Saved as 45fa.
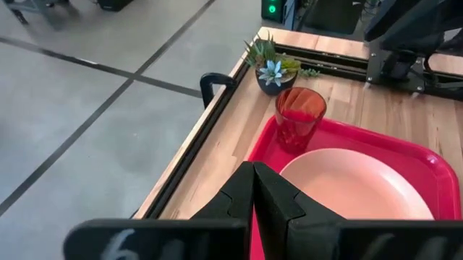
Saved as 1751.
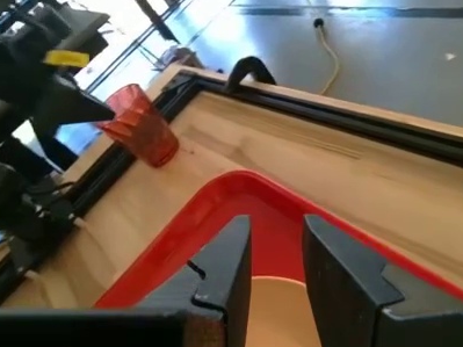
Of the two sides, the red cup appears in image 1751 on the left.
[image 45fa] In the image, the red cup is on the right.
